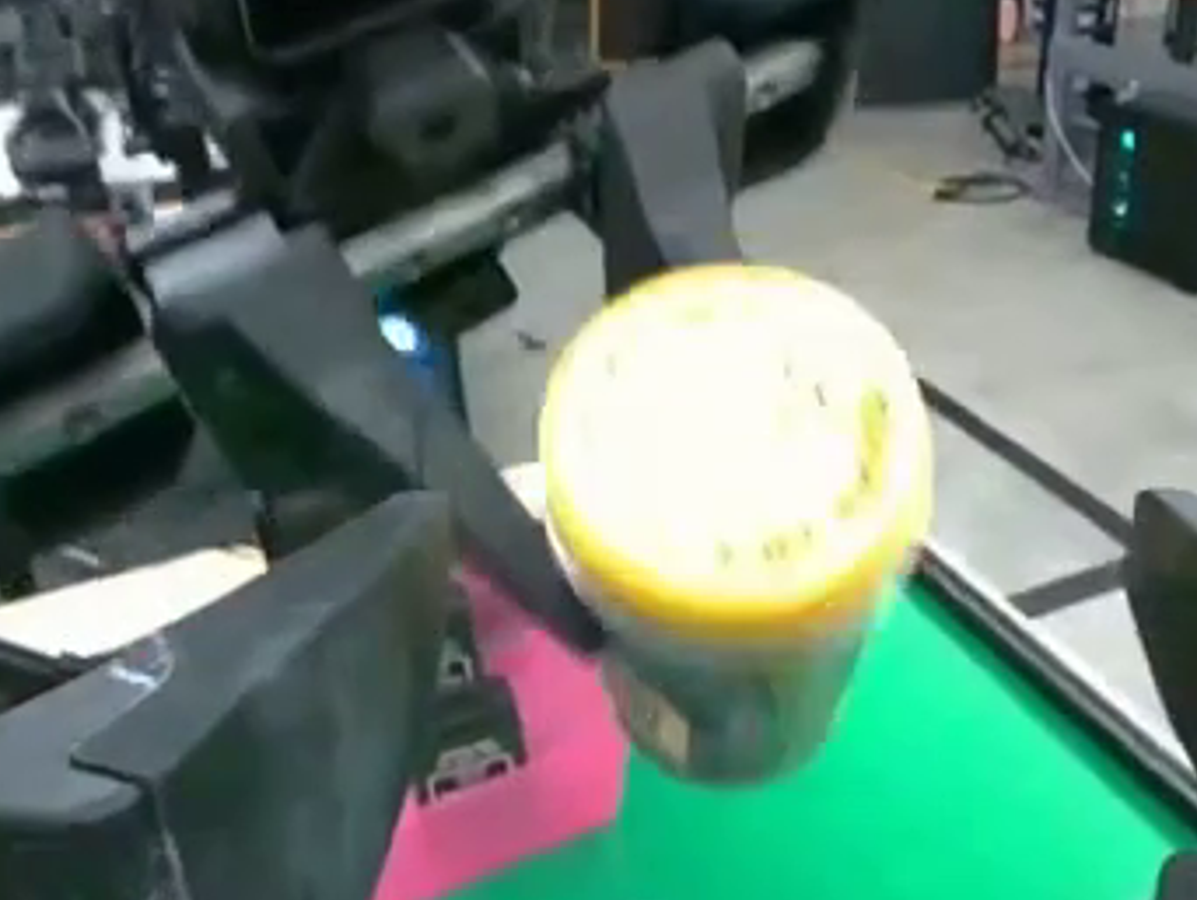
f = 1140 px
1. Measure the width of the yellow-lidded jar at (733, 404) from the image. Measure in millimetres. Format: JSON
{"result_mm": 46}
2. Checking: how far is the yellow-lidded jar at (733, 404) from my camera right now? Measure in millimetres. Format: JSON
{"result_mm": 143}
